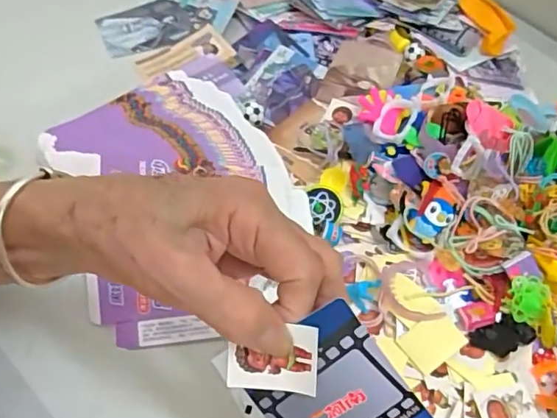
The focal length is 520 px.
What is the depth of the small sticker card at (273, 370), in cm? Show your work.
Edges: (226, 362), (317, 362)
Physical span ≈ 4.0 cm
Span in the image = 317 − 226 = 91 px
Distance = focal length × physical span ÷ span in the image = 520 × 4.0 ÷ 91 = 22.9 cm
